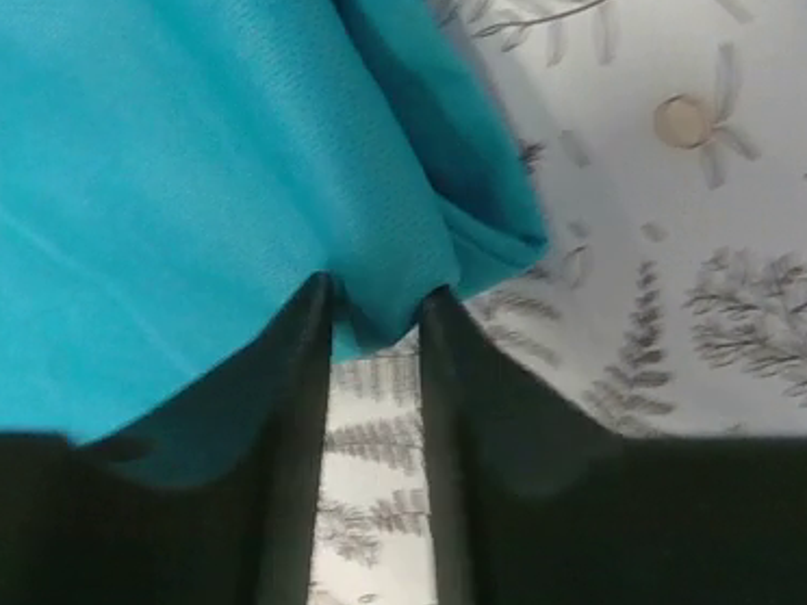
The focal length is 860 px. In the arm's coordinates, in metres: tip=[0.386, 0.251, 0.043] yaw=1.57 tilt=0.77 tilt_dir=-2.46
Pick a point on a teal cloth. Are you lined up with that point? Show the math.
Teal cloth: at (63, 48)
Spot straight below the gripper: (372, 292)
Error right in the image ≈ -0.084 m
Error up in the image ≈ 0.036 m
Image right, in the arm's axes = (cos(yaw), sin(yaw)) = (cos(1.57), sin(1.57)) = (0.001, 1.000)
Image up, in the arm's axes = (-sin(yaw), cos(yaw)) = (-1.000, 0.001)
Move = error right × image right + error up × image up = -0.084 × (0.001, 1.000) + 0.036 × (-1.000, 0.001) = (-0.036, -0.084) m
New position = tip + move = (0.386, 0.251) + (-0.036, -0.084) = (0.350, 0.167) m
Distance to move = √((-0.036)² + (-0.084)²) = 0.091 m
Lined up (within 0.02 m)? 0.091 ≥ 0.02, so no
